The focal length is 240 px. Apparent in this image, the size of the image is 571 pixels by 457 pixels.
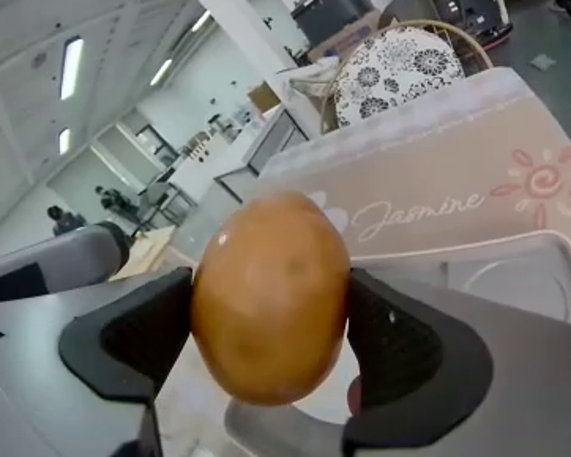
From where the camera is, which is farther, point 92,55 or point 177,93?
point 177,93

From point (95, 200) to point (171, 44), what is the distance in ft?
12.006

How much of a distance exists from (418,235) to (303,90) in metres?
1.266

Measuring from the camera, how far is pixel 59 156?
345.0 cm

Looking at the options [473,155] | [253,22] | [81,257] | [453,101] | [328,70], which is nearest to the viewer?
[81,257]

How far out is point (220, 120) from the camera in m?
4.619

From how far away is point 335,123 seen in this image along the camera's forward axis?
30.00 inches

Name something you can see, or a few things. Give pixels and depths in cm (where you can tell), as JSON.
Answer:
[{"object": "square grey plate", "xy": [546, 286]}, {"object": "brown potato", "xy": [270, 298], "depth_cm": 7.4}]

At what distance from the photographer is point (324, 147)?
52.0 cm

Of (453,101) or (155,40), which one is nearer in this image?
(453,101)

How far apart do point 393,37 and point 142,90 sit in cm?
493.6

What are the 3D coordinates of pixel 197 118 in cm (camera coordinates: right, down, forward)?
(-187.5, -226.5, 444.5)

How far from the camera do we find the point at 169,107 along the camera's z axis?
410.4 centimetres

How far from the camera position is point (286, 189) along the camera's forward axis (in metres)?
0.518

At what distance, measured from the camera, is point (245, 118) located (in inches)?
194.09

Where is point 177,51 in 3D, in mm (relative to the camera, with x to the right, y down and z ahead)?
(-2144, -3384, 3484)

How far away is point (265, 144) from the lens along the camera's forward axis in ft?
4.961

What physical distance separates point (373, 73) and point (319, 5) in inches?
48.18
